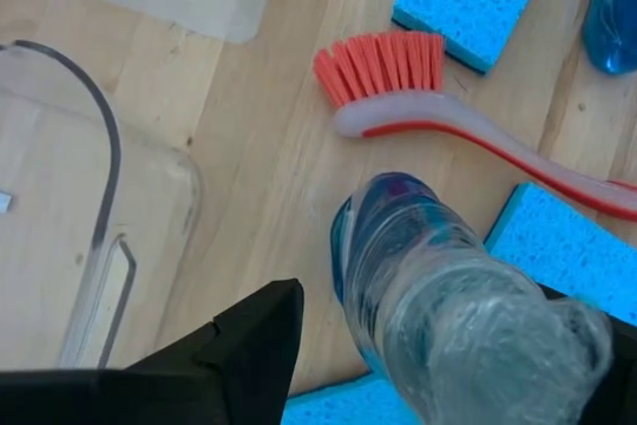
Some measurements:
Q1. How much farther forward along the approach axis is the sponge @ (545, 240) than the fingertips?
(1) 95mm (2) 200mm
A1. (1) 95mm

Q2. In order to align with the sponge @ (545, 240), should the arm translate left or right?
(1) right (2) left
A2. (1) right

Q3. In gripper-forward terms, how far away is the bottle @ (636, 30) from the tips?
(1) 204mm (2) 115mm
A3. (2) 115mm

Q4. in gripper frame, up/down to the bottle @ (636, 30)?
(1) up by 79mm (2) down by 79mm
A4. (1) up by 79mm

Q5. Which way is the bottle @ (636, 30) from the fingertips, left or right, and how far?
(1) left by 130mm (2) right by 130mm
A5. (2) right by 130mm

